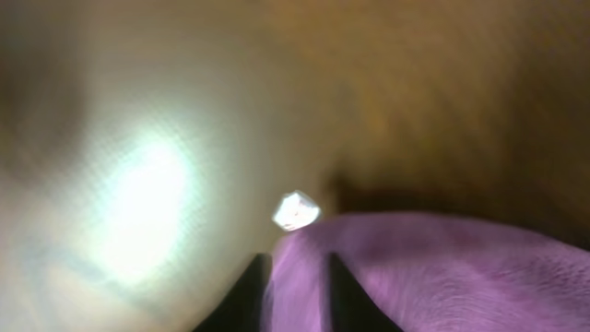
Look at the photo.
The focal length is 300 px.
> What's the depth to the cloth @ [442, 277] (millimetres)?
It's about 177 millimetres away.
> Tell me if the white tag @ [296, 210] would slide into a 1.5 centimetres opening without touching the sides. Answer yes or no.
no
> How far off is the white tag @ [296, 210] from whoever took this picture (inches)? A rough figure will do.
7 inches.
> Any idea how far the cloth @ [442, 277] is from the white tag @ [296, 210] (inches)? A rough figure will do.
Looks like 4 inches.
